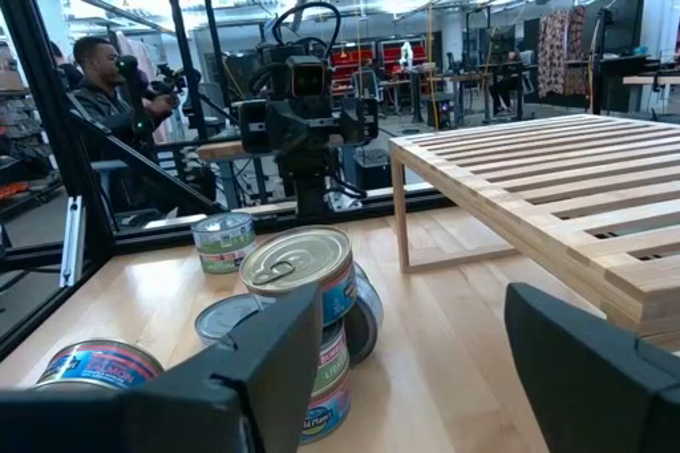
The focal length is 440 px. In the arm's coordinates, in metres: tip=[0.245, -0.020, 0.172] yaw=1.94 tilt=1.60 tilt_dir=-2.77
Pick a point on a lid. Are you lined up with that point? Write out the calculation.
Lid: pixel (306, 253)
Spot straight below the gripper: below the image
Offset right in the image ~ -0.063 m
Offset up in the image ~ 0.210 m
Image right, in the arm's axes = (cos(yaw), sin(yaw)) = (cos(1.94), sin(1.94)) = (-0.361, 0.933)
Image up, in the arm's axes = (-sin(yaw), cos(yaw)) = (-0.933, -0.361)
Move = offset right * image right + offset up * image up = -0.063 * (-0.361, 0.933) + 0.210 * (-0.933, -0.361) = (-0.173, -0.135) m
Target = tip + move = (0.245, -0.020) + (-0.173, -0.135) = (0.072, -0.155) m
Length of the move = sqrt((-0.173)**2 + (-0.135)**2) = 0.219 m
Lined up (within 0.02 m)? 0.219 >= 0.02, so no
